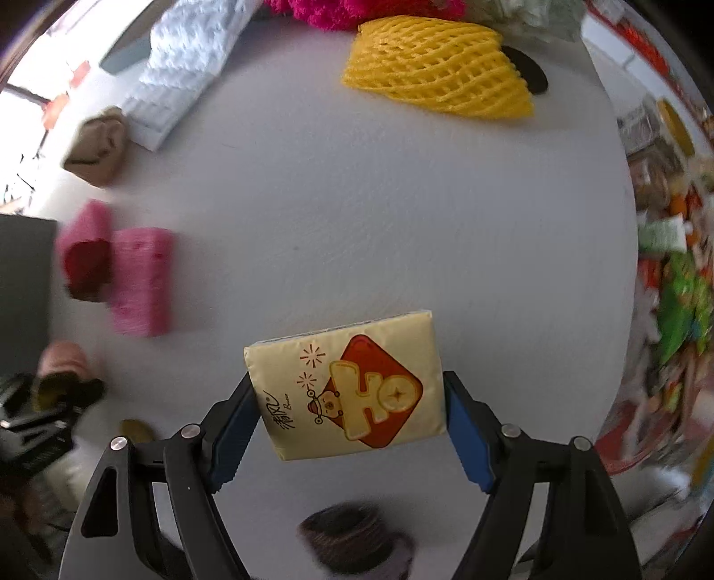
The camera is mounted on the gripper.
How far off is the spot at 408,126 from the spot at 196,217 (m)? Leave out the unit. 0.144
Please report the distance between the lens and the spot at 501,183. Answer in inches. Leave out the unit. 5.6
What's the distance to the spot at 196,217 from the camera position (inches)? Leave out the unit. 5.8
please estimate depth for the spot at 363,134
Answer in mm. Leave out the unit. 142
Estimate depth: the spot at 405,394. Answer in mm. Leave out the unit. 93
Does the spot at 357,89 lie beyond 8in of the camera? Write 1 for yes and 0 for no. 0
